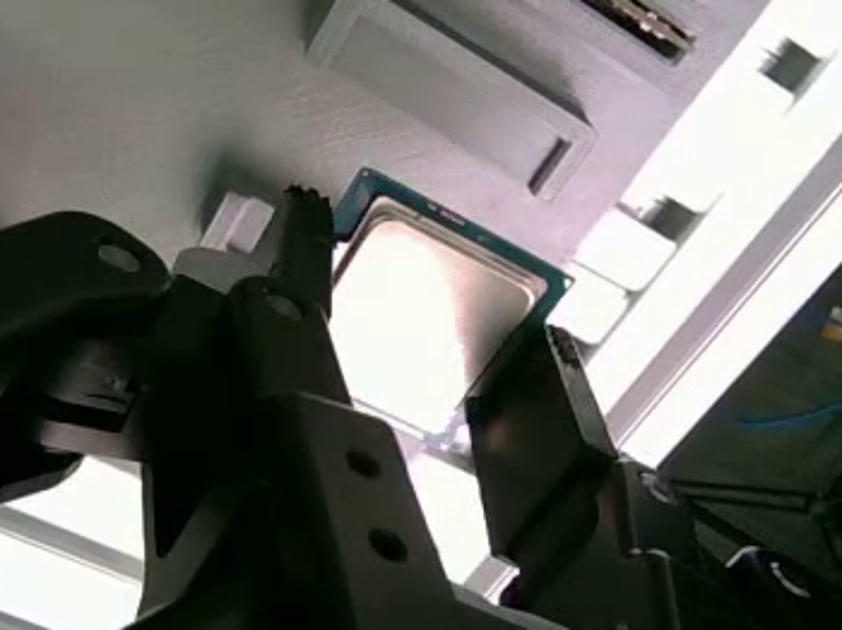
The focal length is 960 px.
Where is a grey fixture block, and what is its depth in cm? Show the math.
Pixel: (374, 39)
Edge pixels: (327, 14), (579, 164)
Span in pixels = sqrt((579 - 327)^2 + (164 - 14)^2) = 293 px
True span: about 5.8 cm
Depth = focal length * true span / span in pixels = 960 * 5.8 / 293 = 19.0 cm
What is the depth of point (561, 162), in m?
0.190
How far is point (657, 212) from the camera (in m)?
0.218
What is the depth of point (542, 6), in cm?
16.4
